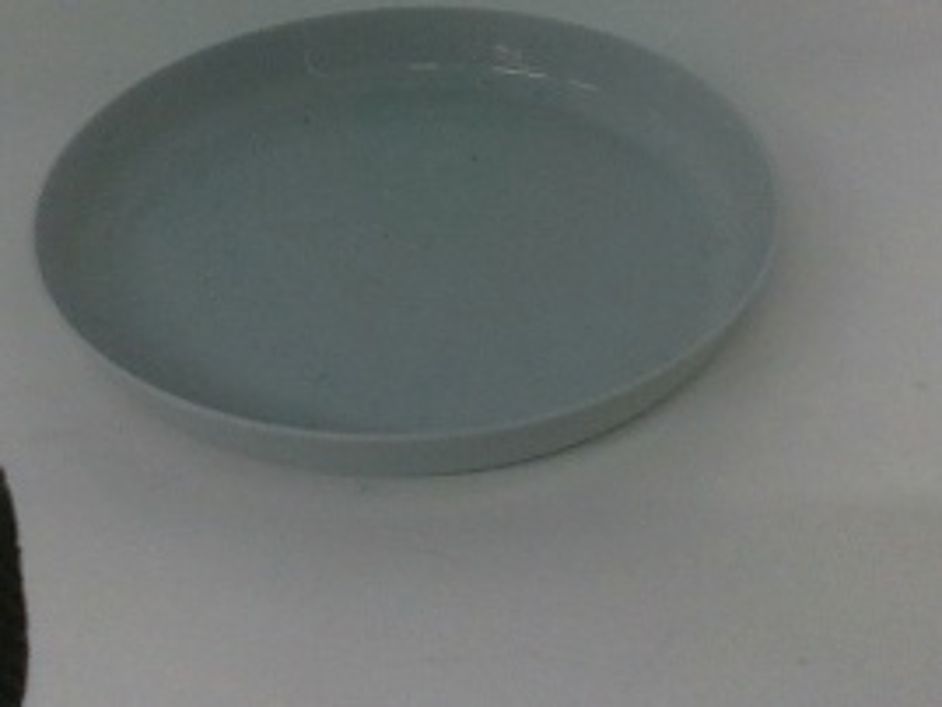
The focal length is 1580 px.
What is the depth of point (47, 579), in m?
0.32
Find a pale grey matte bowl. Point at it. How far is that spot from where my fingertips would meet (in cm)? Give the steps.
Where the fingertips would meet: pixel (505, 565), depth ≈ 11.9 cm
Pale grey matte bowl: pixel (404, 222), depth ≈ 41.0 cm
Forward = object depth − fingertip depth = 41.0 − 11.9 = 29.1 cm
Right of the fingertips ≈ -1.0 cm
Down from the fingertips ≈ -1.1 cm
Straight-line distance = √(forward² + right² + down²) = √(29.1² + (-1.0)² + (-1.1)²) = 29.1 cm
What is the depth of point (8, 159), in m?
0.45
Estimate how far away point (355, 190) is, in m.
0.42
